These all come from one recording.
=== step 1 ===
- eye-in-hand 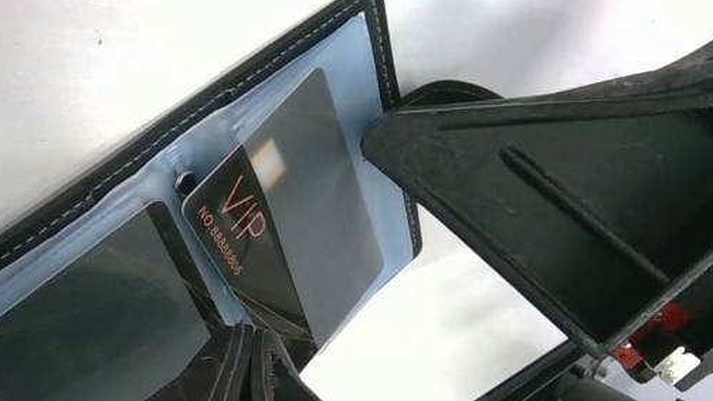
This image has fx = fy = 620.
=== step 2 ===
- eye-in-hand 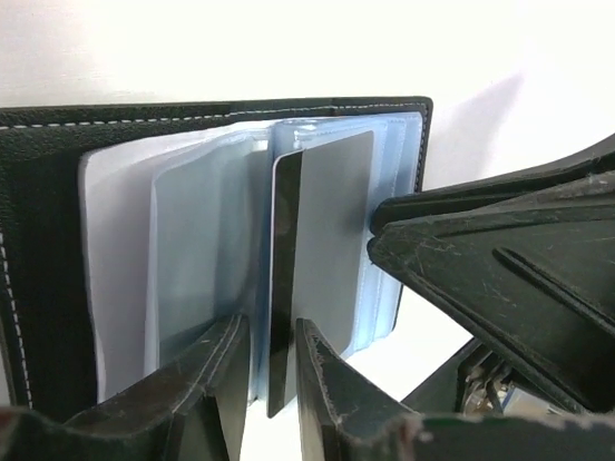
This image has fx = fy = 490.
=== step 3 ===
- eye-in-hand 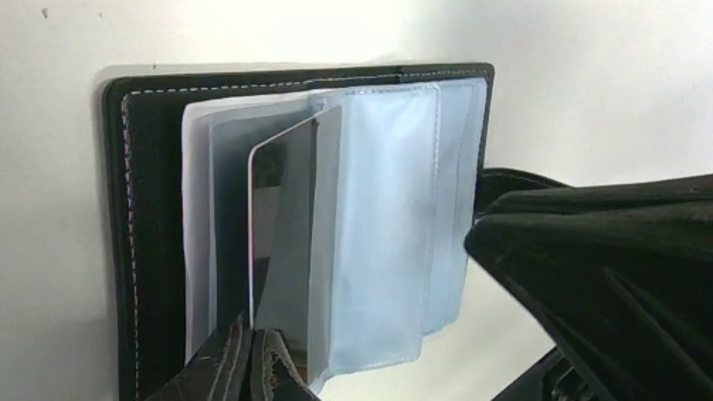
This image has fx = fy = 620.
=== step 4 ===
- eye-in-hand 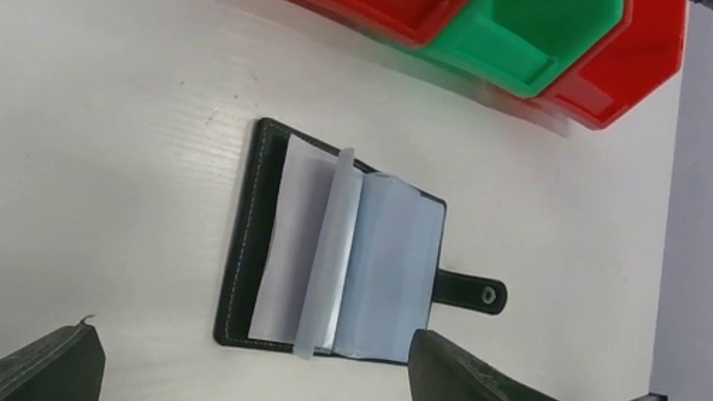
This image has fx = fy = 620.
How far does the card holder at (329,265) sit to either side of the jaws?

3 cm to the right.

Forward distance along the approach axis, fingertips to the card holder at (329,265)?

Approx. 11 cm.

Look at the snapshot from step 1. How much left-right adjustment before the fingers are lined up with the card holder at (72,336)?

4 cm to the left.

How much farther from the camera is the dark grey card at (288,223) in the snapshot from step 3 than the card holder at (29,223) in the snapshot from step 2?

7 cm.

